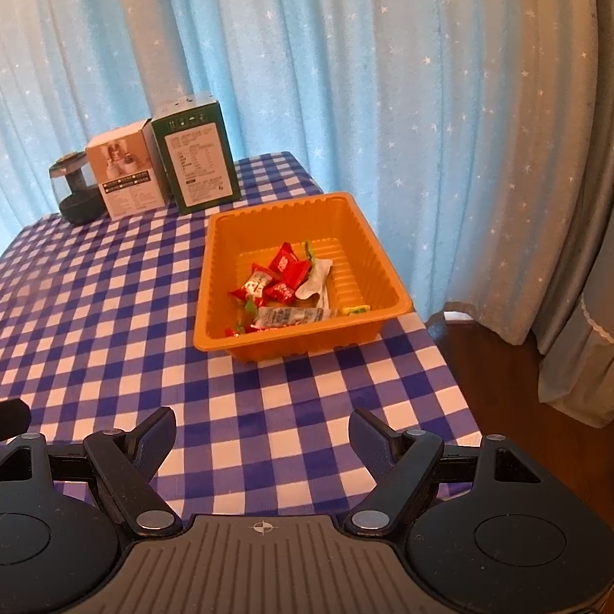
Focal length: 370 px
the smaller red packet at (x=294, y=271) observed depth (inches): 18.2
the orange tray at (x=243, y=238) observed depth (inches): 21.4
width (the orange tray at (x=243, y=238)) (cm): 21.6
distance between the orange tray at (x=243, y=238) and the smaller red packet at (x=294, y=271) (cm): 12.4
